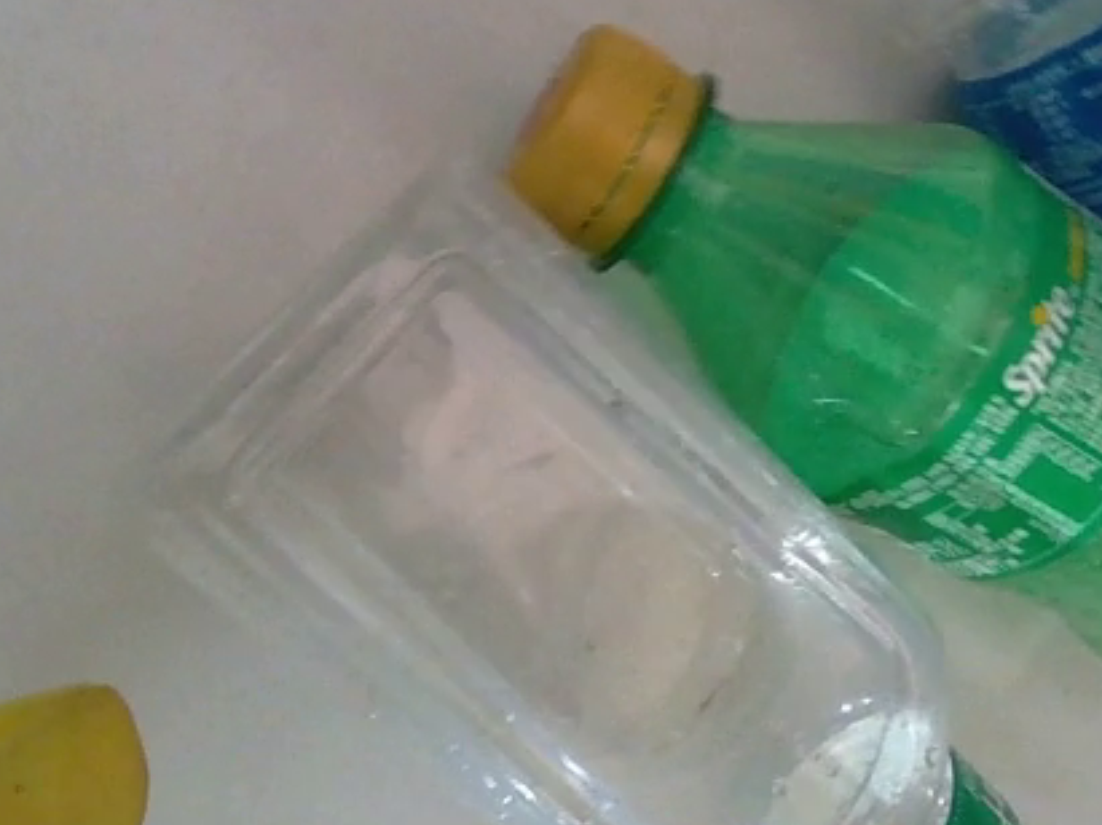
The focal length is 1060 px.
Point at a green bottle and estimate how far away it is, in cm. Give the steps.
Position in the image: (961, 360)
Endpoints: (869, 520), (1081, 218)
Size in the image = √((1081 − 869)² + (520 − 218)²) = 369 px
Real size ≈ 5.2 cm
Depth = focal length × real size / size in the image = 1060 × 5.2 / 369 = 14.9 cm
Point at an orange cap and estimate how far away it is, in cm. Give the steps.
Position in the image: (604, 132)
Endpoints: (541, 99), (665, 178)
Size in the image = √((665 − 541)² + (178 − 99)²) = 147 px
Real size ≈ 2.0 cm
Depth = focal length × real size / size in the image = 1060 × 2.0 / 147 = 14.4 cm
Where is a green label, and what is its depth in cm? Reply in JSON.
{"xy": [1052, 440], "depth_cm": 14.1}
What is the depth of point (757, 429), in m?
0.149
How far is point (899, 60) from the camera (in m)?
0.203
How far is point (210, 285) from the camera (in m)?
0.158
